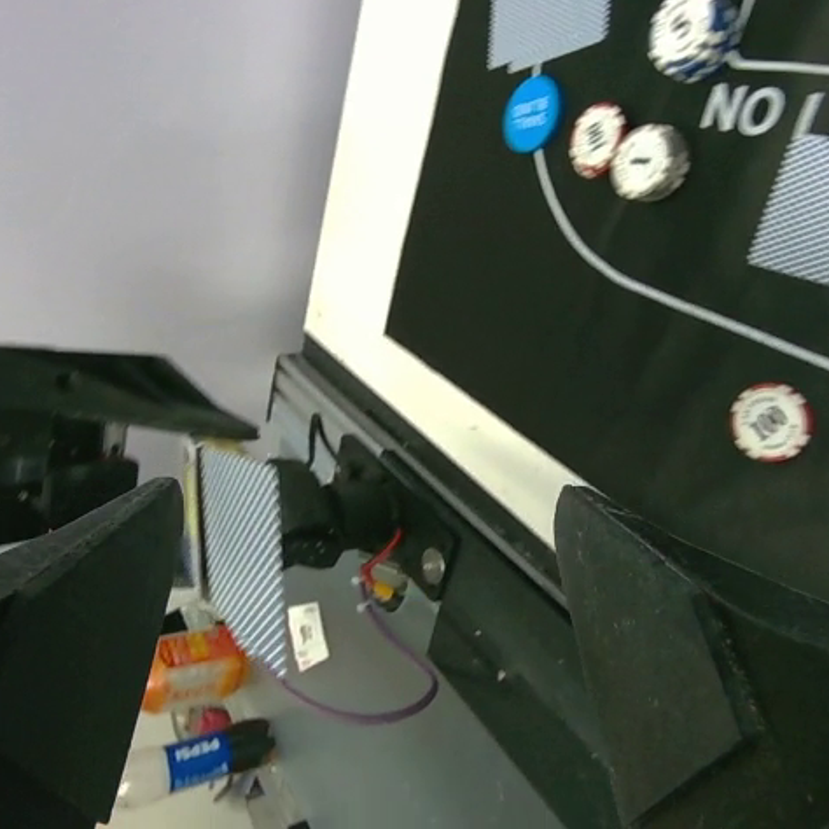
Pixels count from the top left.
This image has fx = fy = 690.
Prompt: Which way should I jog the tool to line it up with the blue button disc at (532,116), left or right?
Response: right

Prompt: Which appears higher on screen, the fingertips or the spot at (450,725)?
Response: the fingertips

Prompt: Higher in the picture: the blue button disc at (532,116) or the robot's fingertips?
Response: the blue button disc at (532,116)

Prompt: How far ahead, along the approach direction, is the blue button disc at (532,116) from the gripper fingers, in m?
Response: 0.379

